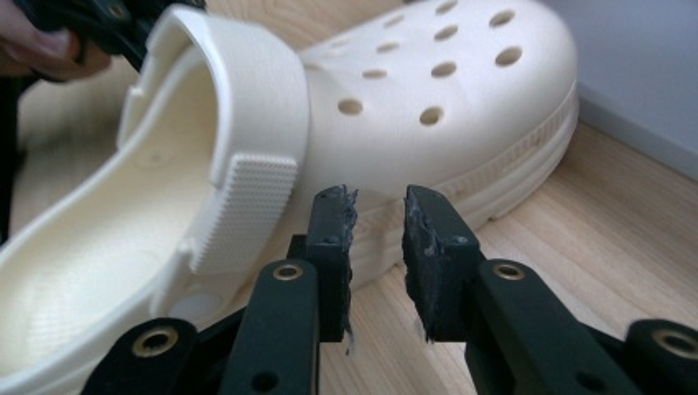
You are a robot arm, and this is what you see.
**Given the point at <542, 53> and the point at <163, 89>, return the one farther from the camera.
1. the point at <163, 89>
2. the point at <542, 53>**
1. the point at <163, 89>

**Tell me how far it is between the point at <295, 348> and the clog at <428, 74>.
1. 26.1 cm
2. 7.3 cm
3. 17.1 cm
4. 11.1 cm**
4. 11.1 cm

**Is the point at <547, 267> more remote from the camera than the point at <181, 333>?
1. Yes
2. No**
1. Yes

**What's the depth of the point at <362, 219> in this frame?
1. 11.6 cm
2. 7.4 cm
3. 28.3 cm
4. 18.1 cm**
1. 11.6 cm

**Is the point at <295, 348> nearer to the camera than the point at <679, 201>, or the other way round?
1. the point at <295, 348>
2. the point at <679, 201>**
1. the point at <295, 348>

**Distance of the point at <542, 53> relative to the point at <547, 267>?
1. 1.0 cm
2. 8.1 cm
3. 4.1 cm
4. 2.0 cm**
2. 8.1 cm

